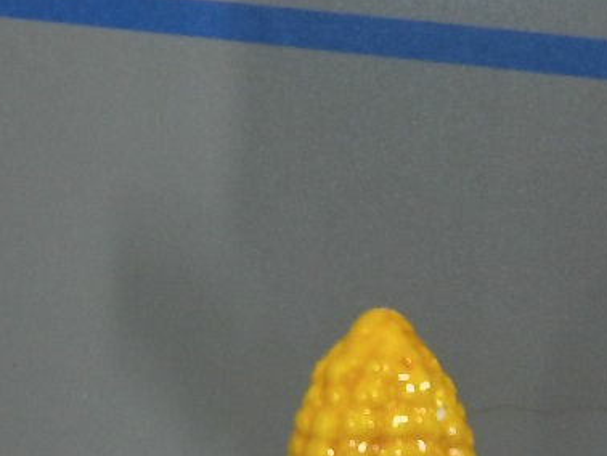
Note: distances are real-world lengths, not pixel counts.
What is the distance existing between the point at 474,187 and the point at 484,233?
0.50 inches

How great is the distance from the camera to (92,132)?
0.684 ft

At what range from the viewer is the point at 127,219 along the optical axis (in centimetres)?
20.8

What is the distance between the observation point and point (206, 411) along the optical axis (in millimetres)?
205

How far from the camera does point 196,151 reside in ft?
0.675

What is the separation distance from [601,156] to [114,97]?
0.432 feet

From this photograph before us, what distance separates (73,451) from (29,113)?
97 mm

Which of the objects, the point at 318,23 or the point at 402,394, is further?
the point at 318,23

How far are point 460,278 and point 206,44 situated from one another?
94 mm

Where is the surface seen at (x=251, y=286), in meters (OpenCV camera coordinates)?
(-0.014, 0.016, 0.204)

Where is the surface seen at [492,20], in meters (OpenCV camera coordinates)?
(0.049, -0.054, 0.198)

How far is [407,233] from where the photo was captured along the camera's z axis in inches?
7.87

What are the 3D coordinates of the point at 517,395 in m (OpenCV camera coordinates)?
(0.058, 0.045, 0.197)

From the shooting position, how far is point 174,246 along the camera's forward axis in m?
0.206

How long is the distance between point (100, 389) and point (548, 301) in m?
0.126

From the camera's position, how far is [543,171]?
0.196 metres

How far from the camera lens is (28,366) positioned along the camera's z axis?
21.1 centimetres

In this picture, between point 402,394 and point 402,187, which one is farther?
point 402,187

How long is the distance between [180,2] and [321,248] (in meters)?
0.077

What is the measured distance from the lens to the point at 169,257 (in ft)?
0.677

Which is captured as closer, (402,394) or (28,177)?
(402,394)
